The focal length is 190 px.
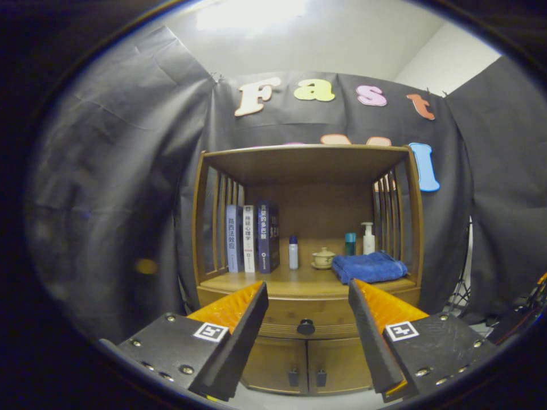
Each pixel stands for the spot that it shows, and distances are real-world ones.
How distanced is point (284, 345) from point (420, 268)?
39.1 cm

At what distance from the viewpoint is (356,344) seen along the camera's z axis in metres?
0.289

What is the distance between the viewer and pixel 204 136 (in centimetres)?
89.7

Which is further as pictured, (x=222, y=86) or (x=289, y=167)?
(x=222, y=86)

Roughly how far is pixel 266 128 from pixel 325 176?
0.467 meters

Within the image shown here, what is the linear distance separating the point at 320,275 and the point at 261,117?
2.943ft

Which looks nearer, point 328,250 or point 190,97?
point 328,250

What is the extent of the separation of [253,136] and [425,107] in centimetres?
114.0

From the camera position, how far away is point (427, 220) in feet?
2.216

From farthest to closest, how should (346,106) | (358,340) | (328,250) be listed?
(346,106), (328,250), (358,340)

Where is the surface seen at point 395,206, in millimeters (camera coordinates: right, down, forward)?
(362, 2, 473)

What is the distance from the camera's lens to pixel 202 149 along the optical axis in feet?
2.876

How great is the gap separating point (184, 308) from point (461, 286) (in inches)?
63.88

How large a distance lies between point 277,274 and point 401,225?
408 mm

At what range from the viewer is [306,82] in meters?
0.904

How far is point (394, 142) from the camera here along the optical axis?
761mm

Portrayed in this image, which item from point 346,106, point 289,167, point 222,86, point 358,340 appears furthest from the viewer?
point 222,86

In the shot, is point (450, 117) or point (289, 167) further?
point (450, 117)

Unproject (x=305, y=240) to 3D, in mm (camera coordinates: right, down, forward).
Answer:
(122, 158, 715)

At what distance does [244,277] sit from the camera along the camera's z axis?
516 millimetres

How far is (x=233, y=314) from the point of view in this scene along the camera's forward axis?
0.088m

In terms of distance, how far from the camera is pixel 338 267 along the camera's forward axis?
0.468m

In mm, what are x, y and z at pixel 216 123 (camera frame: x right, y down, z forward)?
(-340, -511, 917)
